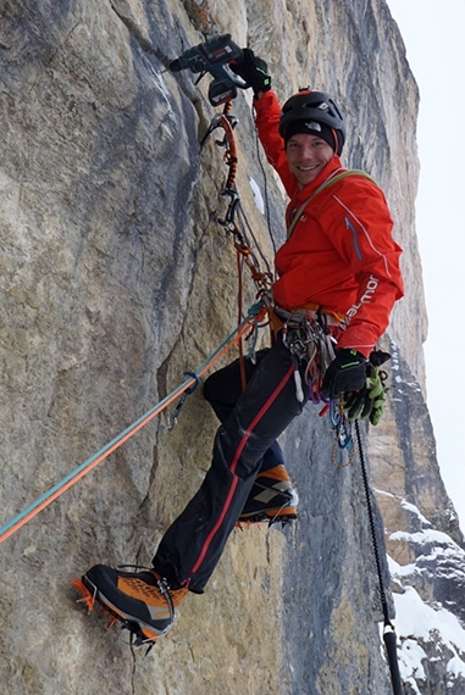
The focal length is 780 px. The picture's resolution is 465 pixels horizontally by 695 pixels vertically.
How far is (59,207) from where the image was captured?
300 cm

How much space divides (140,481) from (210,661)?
1.05 m

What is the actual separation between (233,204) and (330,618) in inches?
138

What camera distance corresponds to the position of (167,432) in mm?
3656

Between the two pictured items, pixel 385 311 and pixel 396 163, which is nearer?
pixel 385 311

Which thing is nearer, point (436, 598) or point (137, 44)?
point (137, 44)

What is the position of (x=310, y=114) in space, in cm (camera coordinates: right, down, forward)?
(41, -123, 405)

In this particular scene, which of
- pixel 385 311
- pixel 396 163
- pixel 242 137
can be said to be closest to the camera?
pixel 385 311

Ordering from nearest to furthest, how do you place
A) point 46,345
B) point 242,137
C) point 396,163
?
point 46,345, point 242,137, point 396,163

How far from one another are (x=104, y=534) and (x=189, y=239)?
1573mm

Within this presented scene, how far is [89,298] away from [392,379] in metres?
27.6

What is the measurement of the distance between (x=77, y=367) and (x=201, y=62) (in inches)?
77.5

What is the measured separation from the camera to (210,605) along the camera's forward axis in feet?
12.7

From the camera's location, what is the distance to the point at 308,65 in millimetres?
10089

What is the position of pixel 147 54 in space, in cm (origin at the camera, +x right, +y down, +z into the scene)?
(-40, -139, 371)

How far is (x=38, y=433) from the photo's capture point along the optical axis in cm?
287

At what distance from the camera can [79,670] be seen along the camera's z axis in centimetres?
280

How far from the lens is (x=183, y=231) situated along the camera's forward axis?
12.7 ft

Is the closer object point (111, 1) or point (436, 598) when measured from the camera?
point (111, 1)

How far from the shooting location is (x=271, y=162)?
4672mm

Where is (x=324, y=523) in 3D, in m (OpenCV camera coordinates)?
(0.72, 1.39, 6.07)

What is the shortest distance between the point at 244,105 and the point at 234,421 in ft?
10.8

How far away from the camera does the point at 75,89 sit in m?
3.08
